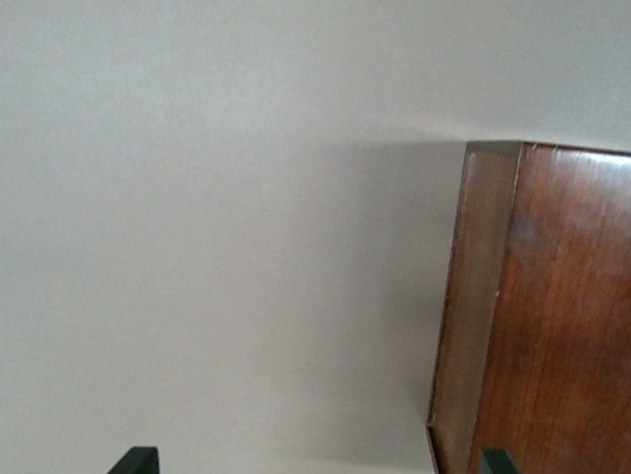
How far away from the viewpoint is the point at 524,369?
408 mm

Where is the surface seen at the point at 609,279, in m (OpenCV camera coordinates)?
(0.220, 0.031, 0.391)

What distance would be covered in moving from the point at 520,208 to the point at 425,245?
22.5 cm

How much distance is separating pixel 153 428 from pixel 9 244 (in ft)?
0.91

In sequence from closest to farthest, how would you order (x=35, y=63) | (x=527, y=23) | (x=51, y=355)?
1. (x=527, y=23)
2. (x=35, y=63)
3. (x=51, y=355)

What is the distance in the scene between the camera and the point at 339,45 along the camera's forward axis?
586 mm

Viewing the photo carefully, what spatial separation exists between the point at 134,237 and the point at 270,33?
0.891 feet

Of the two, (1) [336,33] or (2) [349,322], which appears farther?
(2) [349,322]

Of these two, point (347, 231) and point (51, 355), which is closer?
point (347, 231)

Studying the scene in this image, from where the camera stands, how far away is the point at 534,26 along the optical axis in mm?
564

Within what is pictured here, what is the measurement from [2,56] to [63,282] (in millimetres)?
252

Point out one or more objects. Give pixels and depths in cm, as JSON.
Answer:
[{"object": "box", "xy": [616, 366], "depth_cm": 40.1}]

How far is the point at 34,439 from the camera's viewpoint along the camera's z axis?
69.1 centimetres

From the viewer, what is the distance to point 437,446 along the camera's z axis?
57.4 centimetres

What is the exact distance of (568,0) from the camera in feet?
1.83

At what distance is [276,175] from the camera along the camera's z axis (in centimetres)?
61.3

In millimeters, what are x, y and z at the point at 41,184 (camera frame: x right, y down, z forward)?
(-308, -57, 638)

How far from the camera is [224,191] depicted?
2.039 ft
